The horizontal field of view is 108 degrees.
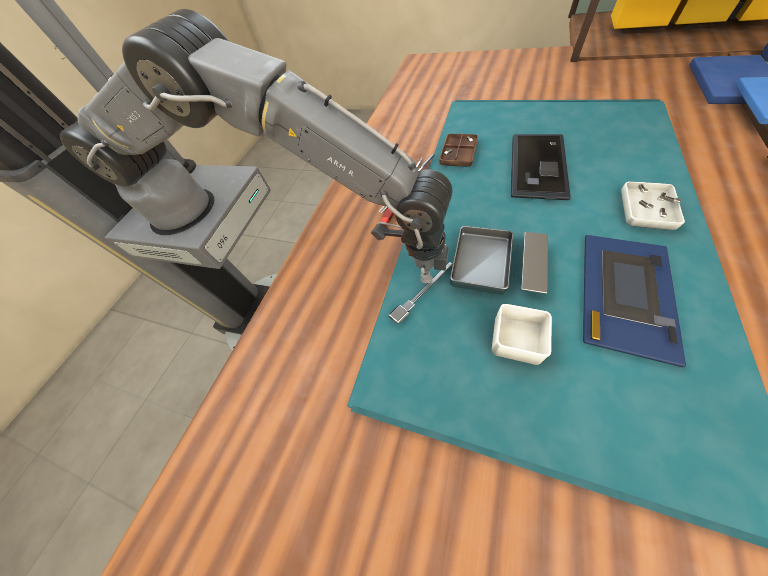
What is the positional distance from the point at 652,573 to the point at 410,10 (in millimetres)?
2706

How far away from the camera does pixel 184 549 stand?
409 mm

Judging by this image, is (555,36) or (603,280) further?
(555,36)

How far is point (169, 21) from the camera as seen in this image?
0.315 m

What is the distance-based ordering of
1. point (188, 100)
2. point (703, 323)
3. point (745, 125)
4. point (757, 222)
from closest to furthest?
point (188, 100), point (703, 323), point (757, 222), point (745, 125)

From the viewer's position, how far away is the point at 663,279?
1.665 ft

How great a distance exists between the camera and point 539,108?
0.861 m

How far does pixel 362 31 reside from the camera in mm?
2051

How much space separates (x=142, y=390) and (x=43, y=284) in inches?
29.20

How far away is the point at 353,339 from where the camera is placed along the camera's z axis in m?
0.547

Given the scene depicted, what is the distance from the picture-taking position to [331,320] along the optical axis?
577mm

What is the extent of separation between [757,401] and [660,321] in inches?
5.76

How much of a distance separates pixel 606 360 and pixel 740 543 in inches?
9.21

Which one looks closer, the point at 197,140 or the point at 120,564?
the point at 120,564

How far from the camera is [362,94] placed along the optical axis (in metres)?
2.428

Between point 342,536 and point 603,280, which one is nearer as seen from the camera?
point 342,536

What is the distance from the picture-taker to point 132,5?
152.8cm

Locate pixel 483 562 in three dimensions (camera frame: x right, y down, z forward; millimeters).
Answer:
(128, 354, 358)

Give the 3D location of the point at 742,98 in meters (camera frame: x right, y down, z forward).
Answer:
(0.953, -0.504, 0.738)

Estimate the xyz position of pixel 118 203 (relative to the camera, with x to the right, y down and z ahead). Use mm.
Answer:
(-671, -214, 702)

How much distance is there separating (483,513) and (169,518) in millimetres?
476

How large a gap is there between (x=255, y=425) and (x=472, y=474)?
0.366 meters

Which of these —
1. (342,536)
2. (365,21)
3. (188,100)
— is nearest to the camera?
(188,100)
